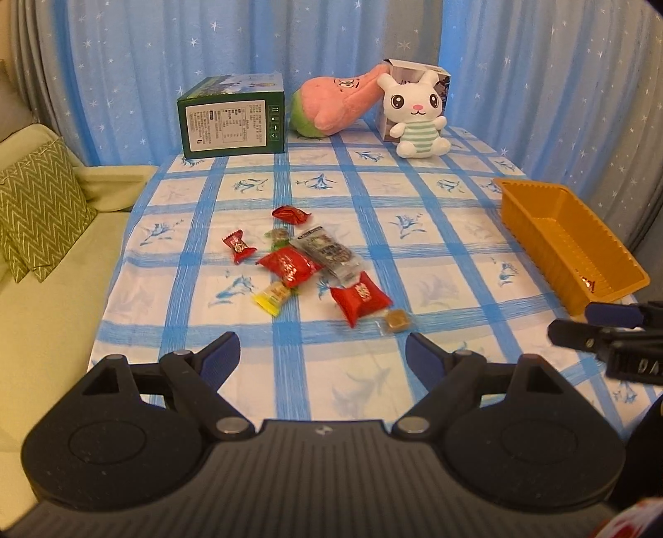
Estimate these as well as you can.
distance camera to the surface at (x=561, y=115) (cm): 70.4
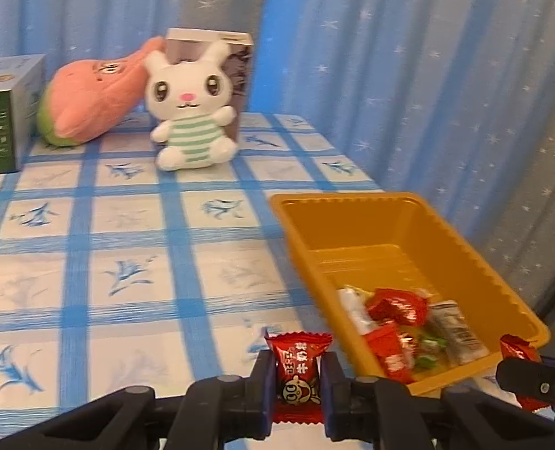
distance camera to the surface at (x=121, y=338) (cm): 34.9
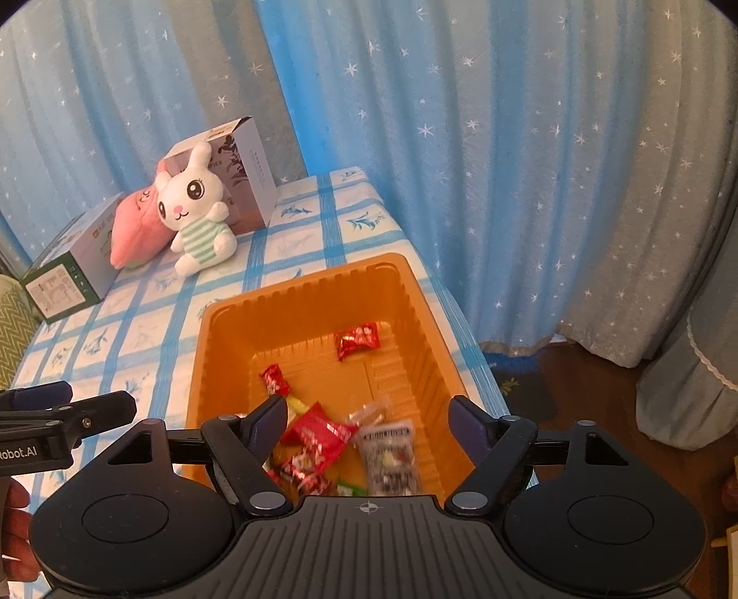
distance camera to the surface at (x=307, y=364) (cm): 34.8
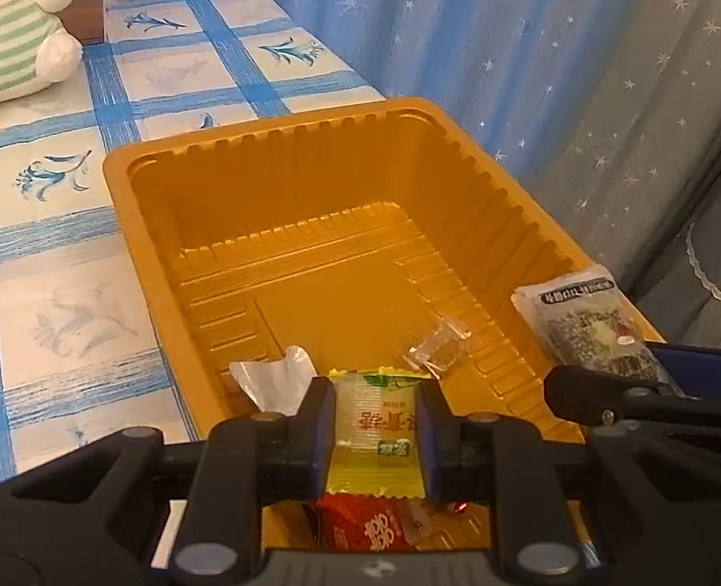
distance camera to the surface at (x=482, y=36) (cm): 84.0
